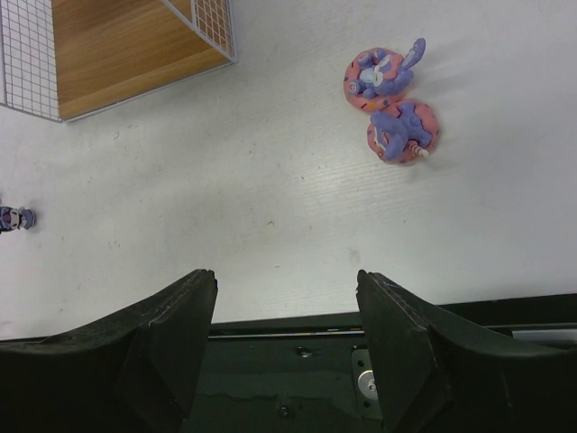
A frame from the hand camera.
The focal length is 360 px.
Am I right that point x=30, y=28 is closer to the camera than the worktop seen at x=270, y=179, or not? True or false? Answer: false
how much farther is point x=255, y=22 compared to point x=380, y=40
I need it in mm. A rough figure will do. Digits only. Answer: 54
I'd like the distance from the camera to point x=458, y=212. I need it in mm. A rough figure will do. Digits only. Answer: 328
